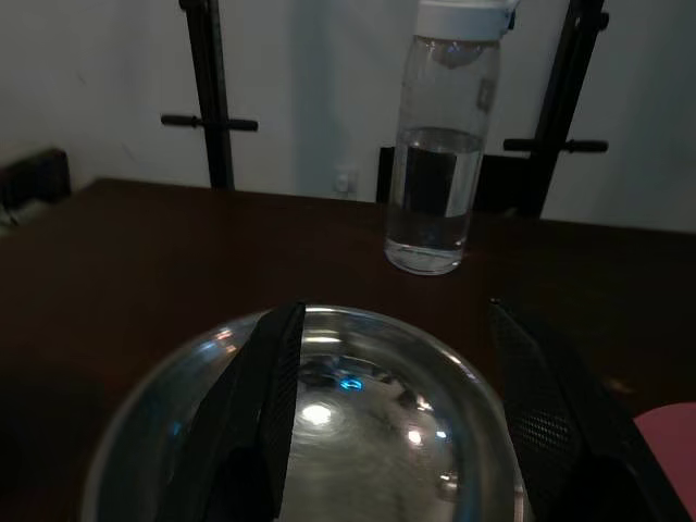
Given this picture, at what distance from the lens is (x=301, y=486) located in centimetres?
21.4

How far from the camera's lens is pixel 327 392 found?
251 mm

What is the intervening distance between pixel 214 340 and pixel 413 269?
188 mm

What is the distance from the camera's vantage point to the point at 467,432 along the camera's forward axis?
216 millimetres

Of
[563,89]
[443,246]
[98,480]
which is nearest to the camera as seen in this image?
[98,480]

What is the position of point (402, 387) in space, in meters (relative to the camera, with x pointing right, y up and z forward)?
(0.031, -0.072, 0.244)

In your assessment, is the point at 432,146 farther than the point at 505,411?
Yes

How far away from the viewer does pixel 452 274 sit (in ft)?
1.29

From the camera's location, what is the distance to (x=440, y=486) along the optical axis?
20.6 cm

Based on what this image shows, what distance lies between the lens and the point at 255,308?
345 mm

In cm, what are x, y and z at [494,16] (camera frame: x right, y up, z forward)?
(9.5, 15.5, 28.0)

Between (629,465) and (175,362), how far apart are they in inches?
9.08

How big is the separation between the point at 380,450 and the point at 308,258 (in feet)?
0.70

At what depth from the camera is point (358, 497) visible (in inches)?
8.31

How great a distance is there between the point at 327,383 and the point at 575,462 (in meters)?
0.20

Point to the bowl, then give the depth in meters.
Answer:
[326, 434], 0.234 meters

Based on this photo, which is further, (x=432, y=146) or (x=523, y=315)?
(x=432, y=146)

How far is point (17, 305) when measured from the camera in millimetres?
340
